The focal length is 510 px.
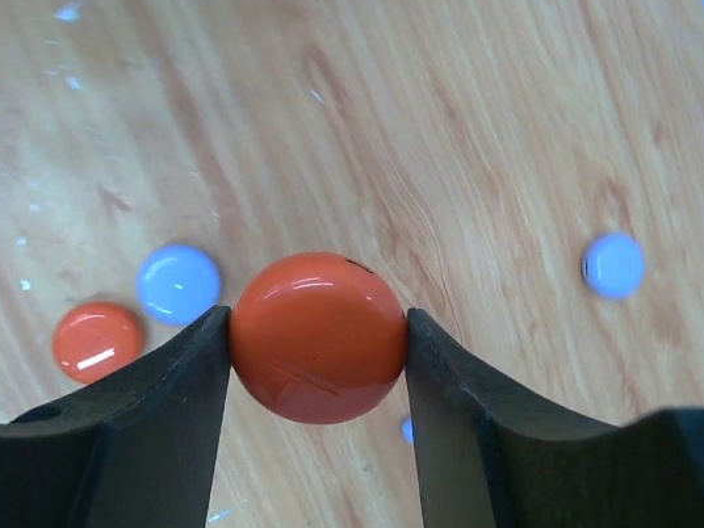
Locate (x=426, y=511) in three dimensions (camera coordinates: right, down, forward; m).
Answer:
(0.017, 0.056, 0.117)

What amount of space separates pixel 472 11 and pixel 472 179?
12.5 cm

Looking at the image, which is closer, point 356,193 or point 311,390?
point 311,390

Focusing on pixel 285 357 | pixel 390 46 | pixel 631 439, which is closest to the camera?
pixel 631 439

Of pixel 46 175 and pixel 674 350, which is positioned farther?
pixel 674 350

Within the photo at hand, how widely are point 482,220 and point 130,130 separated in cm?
25.2

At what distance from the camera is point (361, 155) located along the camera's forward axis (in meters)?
0.356

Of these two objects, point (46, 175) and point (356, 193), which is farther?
point (356, 193)

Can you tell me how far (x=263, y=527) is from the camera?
0.346 metres

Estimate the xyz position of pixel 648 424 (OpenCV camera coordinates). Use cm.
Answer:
(2.3, 1.2, 4.0)

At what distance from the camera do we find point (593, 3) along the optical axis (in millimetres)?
406

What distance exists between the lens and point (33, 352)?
303 mm

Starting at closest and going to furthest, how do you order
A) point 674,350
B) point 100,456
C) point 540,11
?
1. point 100,456
2. point 540,11
3. point 674,350

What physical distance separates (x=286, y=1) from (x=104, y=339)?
246 millimetres

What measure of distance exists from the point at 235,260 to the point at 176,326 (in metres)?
0.056

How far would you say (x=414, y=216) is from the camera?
0.369 meters

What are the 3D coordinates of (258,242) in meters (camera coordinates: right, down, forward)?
(-0.062, -0.014, 0.338)

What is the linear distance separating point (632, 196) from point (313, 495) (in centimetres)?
34.3

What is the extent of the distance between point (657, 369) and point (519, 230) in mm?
179

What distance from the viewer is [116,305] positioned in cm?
31.2

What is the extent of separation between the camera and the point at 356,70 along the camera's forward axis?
35.3 centimetres

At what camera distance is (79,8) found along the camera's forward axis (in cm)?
30.3

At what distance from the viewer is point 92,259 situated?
0.310 metres
